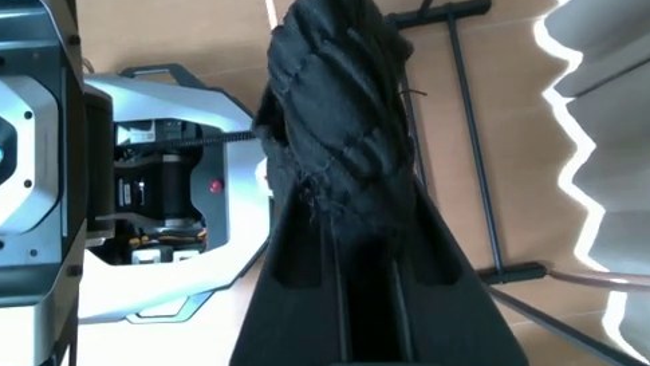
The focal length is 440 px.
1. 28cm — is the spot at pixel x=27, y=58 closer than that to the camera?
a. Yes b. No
b. No
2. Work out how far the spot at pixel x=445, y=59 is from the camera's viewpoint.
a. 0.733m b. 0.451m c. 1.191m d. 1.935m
c. 1.191m
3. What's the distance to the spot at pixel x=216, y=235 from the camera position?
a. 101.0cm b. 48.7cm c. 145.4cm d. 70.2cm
a. 101.0cm
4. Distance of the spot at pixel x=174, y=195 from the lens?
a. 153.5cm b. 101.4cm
b. 101.4cm
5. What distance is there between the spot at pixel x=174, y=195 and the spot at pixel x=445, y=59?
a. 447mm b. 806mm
b. 806mm
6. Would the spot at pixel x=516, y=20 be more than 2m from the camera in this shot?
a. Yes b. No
b. No
